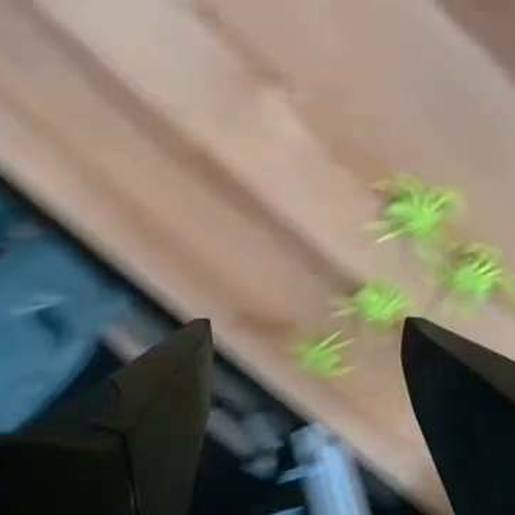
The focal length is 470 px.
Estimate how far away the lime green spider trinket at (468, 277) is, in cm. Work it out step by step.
Physical size ≈ 2.2 cm
Opposite edges: (441, 282), (507, 271)
Size in pixels = sqrt((507 - 441)^2 + (282 - 271)^2) = 67 px
Distance = focal length * physical size / size in pixels = 470 * 2.2 / 67 = 15.4 cm
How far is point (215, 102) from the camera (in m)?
0.165
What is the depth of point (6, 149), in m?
0.226
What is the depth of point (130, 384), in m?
0.072
